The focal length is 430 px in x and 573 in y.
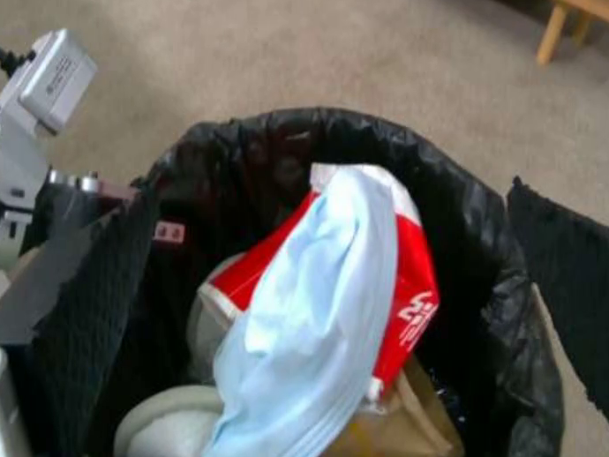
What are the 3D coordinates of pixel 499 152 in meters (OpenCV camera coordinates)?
(0.433, -0.128, 0.959)

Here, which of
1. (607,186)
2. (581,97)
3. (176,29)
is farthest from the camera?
(176,29)

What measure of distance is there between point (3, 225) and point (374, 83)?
987 mm

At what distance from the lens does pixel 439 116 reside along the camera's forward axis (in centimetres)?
102.9

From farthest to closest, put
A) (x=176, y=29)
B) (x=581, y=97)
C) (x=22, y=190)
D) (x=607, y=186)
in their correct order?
(x=176, y=29), (x=581, y=97), (x=607, y=186), (x=22, y=190)

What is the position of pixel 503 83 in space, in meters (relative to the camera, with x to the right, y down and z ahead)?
(0.517, -0.284, 1.113)

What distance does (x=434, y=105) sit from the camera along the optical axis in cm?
105.7

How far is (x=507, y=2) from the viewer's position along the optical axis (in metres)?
1.372

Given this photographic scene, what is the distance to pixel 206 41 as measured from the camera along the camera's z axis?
122.6 centimetres

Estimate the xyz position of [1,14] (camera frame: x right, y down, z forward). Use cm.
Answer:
(-96.2, -50.9, 132.9)

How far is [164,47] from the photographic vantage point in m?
1.208

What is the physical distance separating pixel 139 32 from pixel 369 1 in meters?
0.717

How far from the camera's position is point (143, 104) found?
3.465 feet

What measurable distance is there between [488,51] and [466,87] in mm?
176

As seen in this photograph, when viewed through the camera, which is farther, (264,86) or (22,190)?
(264,86)

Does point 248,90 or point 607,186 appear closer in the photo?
point 607,186

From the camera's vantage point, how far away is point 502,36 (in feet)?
4.095

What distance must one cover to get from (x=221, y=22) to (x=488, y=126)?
2.606 ft

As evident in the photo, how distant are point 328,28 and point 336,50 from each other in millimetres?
97

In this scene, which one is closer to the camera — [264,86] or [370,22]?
[264,86]

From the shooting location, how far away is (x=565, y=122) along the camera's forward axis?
3.357 feet

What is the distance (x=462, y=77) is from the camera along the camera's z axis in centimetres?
112.8

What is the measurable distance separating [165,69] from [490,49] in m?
0.902
